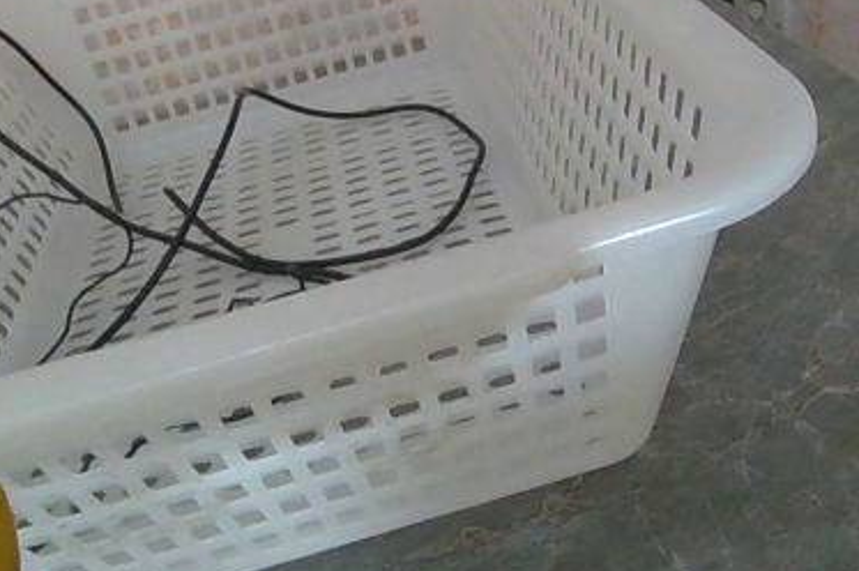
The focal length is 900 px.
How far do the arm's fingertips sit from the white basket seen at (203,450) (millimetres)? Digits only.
96
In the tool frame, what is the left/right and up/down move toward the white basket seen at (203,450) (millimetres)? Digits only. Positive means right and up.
[-51, -49]
